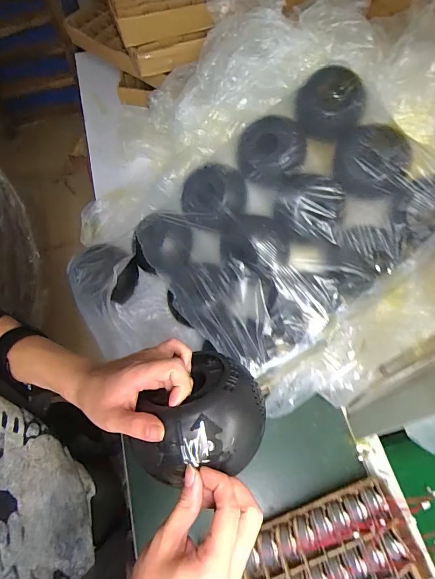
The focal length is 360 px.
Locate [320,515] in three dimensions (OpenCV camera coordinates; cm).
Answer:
(15.6, 34.3, 54.1)

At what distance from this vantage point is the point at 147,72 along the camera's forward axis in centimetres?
86.2

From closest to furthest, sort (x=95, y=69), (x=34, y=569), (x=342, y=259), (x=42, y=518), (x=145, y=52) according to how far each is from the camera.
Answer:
(x=34, y=569)
(x=42, y=518)
(x=342, y=259)
(x=145, y=52)
(x=95, y=69)

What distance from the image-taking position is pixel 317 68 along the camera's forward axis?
67.8 centimetres

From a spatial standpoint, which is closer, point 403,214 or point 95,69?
point 403,214

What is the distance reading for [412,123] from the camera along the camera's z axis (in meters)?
0.664

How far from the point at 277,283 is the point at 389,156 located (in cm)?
28.1

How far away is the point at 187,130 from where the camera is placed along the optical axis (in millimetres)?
753

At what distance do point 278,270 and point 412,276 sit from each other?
0.223 metres

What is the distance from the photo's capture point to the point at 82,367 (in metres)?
0.362

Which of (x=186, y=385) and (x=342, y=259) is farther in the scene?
(x=342, y=259)

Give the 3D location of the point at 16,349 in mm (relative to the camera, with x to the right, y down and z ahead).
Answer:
(-214, 64, 381)

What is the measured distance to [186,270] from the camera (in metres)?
0.652

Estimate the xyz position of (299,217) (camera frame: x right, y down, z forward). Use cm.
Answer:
(13.9, -12.2, 60.5)

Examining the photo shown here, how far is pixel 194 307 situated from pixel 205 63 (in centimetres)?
48.0

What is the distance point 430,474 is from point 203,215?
0.643 m

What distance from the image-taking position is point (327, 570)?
1.651 feet

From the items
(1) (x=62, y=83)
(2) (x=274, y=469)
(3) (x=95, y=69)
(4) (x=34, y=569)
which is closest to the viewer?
(4) (x=34, y=569)

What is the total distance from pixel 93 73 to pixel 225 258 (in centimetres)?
99.6

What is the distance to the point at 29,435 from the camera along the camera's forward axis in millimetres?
360

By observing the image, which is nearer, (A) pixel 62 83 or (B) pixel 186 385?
(B) pixel 186 385

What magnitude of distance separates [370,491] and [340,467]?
7.3 centimetres

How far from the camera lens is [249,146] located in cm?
65.1
